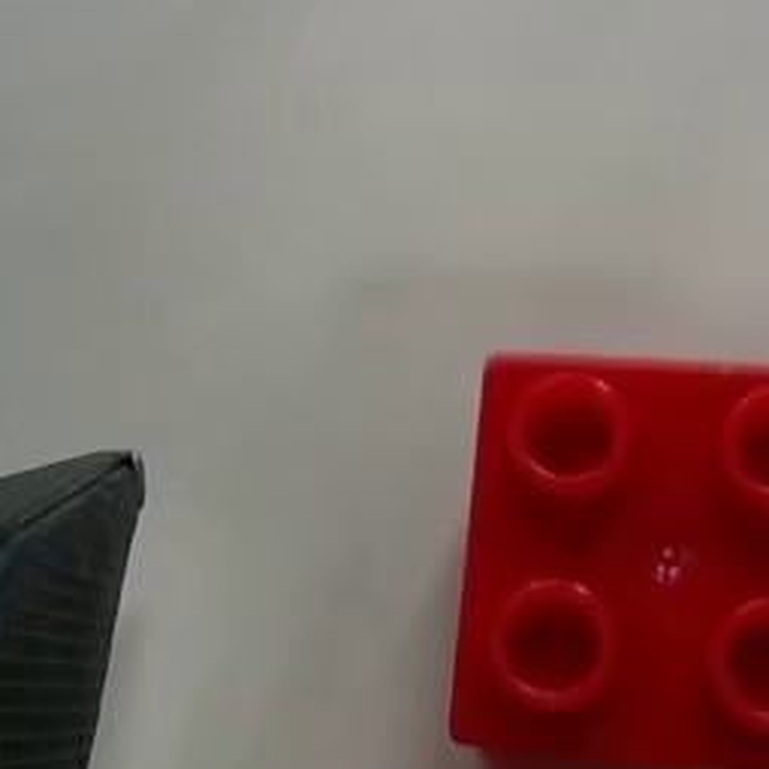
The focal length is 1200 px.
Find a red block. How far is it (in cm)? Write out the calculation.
Position in the image: (677, 514)
Opposite edges: (662, 764), (695, 365)
Apparent span = sqrt((695 - 662)**2 + (764 - 365)**2) = 400 px
Real span ~ 3.1 cm
Depth = focal length * real span / apparent span = 1200 * 3.1 / 400 = 9.3 cm
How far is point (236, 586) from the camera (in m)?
0.117
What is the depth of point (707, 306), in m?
0.114
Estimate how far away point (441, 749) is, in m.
0.109
